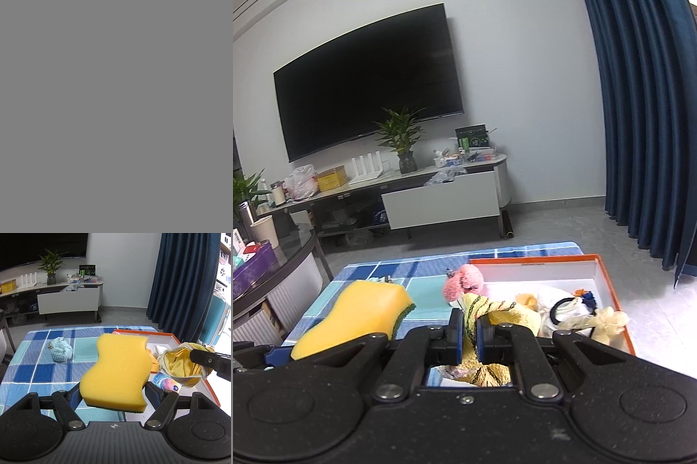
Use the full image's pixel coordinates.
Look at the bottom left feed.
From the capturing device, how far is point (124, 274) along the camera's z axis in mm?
1418

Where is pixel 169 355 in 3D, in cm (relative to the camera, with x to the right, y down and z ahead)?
(8.8, 1.1, 20.5)

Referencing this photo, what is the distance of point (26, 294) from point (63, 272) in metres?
0.466

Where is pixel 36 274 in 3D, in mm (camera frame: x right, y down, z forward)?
(-871, -827, 1115)

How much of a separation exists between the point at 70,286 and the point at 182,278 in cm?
101.1

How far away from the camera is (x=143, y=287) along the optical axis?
156.0cm

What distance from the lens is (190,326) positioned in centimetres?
97.9

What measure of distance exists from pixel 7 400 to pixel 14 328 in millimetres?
1317

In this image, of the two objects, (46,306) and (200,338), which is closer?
(46,306)

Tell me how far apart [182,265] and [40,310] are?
1358 mm

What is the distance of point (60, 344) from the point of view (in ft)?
1.076

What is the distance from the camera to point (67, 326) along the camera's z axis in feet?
4.151

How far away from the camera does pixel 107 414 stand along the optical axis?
23.9 cm

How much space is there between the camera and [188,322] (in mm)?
1039

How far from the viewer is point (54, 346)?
0.326m

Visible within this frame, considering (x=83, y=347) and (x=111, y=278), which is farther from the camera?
(x=111, y=278)

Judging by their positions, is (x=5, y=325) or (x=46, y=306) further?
(x=46, y=306)
